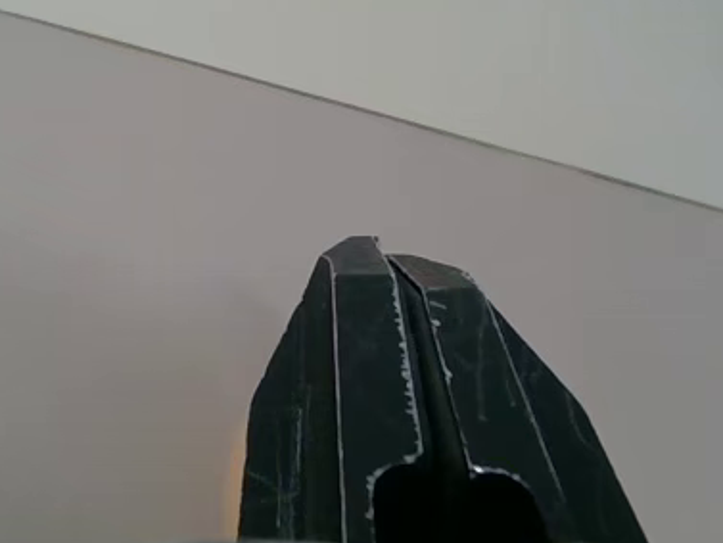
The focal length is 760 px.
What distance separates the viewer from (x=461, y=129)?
0.23m

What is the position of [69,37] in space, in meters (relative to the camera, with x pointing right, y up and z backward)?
(-0.074, 0.059, -0.184)

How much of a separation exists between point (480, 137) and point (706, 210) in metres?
0.09

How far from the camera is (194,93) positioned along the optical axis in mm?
192

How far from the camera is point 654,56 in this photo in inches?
12.50

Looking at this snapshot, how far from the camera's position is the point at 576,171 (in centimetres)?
24.7

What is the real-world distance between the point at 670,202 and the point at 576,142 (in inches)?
1.54

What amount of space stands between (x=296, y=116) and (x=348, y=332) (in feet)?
0.47

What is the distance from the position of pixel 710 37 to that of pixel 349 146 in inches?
9.21

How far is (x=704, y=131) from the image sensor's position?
299 millimetres

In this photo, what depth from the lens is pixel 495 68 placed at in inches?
10.22

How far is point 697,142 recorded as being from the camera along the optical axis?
29.1 centimetres

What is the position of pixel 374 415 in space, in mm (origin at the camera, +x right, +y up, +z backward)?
(1, -12, -62)

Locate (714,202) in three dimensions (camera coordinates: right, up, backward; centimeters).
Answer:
(12.6, 2.5, -27.3)

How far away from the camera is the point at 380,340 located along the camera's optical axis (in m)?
0.07

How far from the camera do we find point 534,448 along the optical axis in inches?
2.45
